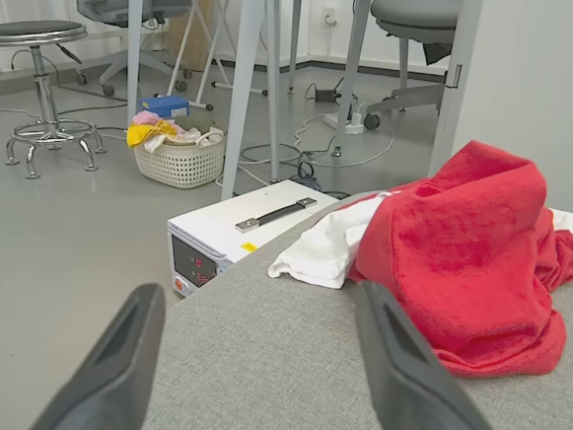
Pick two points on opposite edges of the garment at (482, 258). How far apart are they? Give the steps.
Real size ~ 14.0 cm
Edges: (407, 187), (565, 337)
Size in pixels = sqrt((565 - 407)**2 + (337 - 187)**2) = 218 px
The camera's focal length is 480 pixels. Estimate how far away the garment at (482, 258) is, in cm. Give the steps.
Depth = focal length * real size / size in pixels = 480 * 14.0 / 218 = 30.8 cm
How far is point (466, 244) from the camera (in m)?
0.285
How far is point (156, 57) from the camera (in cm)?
283.5
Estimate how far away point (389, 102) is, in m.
2.216
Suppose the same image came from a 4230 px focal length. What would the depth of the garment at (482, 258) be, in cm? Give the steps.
Depth = focal length * real size / size in pixels = 4230 * 14.0 / 218 = 271.7 cm
